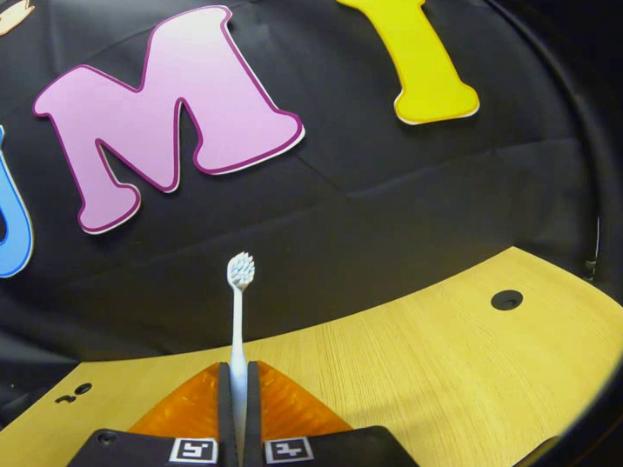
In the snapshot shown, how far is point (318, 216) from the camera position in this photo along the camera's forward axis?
41.4cm

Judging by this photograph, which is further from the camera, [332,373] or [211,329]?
[211,329]

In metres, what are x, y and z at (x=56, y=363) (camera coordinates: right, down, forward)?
(-0.684, 0.435, 0.458)

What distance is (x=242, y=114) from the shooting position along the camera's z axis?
0.342 m

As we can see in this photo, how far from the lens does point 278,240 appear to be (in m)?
0.418

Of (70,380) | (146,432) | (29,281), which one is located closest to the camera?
(146,432)

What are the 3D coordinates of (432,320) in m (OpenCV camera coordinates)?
(0.203, 0.150, 0.402)

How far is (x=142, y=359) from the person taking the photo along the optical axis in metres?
0.506

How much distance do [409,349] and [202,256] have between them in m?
0.352

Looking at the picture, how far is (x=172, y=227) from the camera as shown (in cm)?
37.8

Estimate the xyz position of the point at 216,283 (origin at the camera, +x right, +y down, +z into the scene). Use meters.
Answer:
(-0.152, 0.093, 0.431)

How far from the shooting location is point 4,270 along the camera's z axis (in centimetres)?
31.1

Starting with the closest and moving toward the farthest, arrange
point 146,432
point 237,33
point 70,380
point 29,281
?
point 146,432, point 237,33, point 29,281, point 70,380

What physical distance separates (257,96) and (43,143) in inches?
14.17

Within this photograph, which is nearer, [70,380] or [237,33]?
[237,33]

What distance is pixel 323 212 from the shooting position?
41.2cm

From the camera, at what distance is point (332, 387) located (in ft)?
1.086

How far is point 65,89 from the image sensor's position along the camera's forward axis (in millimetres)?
256

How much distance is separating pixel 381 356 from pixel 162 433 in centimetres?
36.1

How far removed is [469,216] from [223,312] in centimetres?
48.7

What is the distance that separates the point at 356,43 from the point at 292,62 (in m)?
0.112

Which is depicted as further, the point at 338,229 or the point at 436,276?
the point at 436,276

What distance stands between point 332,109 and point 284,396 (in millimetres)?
383
